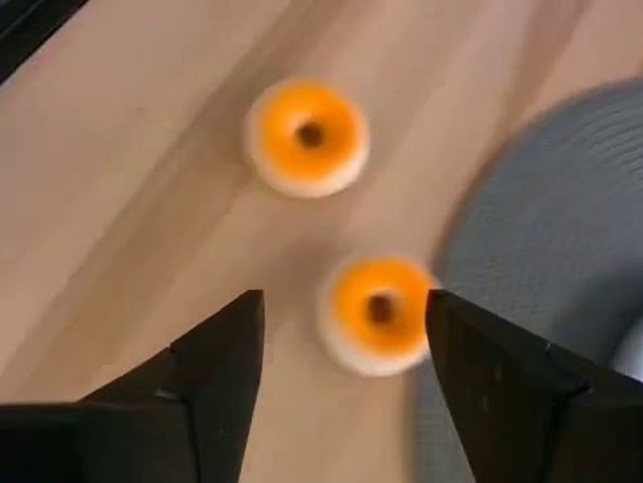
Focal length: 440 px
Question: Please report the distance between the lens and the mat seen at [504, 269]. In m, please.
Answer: 0.197

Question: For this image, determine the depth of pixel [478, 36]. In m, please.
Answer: 0.216

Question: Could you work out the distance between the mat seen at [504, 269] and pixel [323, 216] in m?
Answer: 0.087

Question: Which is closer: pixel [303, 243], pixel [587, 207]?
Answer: pixel [303, 243]

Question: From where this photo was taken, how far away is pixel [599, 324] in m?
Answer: 0.206

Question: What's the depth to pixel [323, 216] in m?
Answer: 0.179

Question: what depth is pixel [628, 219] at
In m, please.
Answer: 0.222

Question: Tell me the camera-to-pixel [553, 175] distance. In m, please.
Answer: 0.214

